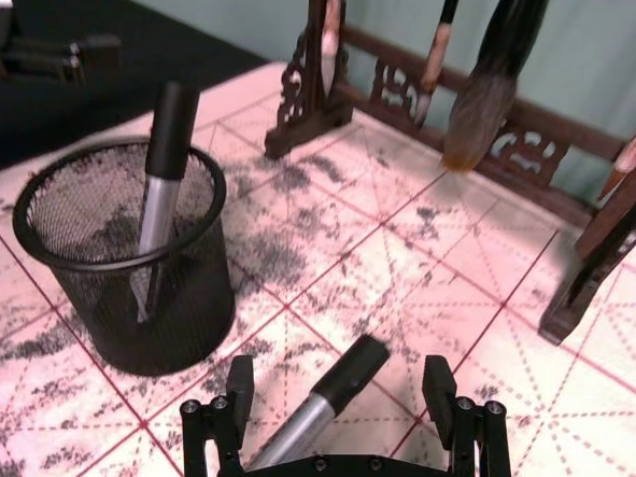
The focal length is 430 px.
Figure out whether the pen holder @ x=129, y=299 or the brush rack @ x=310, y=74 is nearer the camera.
Should be the pen holder.
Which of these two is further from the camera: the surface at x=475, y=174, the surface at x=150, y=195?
The surface at x=475, y=174 is farther.
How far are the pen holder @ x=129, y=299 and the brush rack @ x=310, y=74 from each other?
roughly 23.6 cm
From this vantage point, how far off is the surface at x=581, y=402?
23.4 cm, roughly.
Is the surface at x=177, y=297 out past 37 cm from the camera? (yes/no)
no
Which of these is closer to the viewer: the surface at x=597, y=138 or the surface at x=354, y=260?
The closer one is the surface at x=597, y=138.
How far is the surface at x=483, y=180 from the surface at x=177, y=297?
The distance is about 27.9 cm.
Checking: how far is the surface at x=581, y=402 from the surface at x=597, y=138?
Estimated: 14.6 cm.
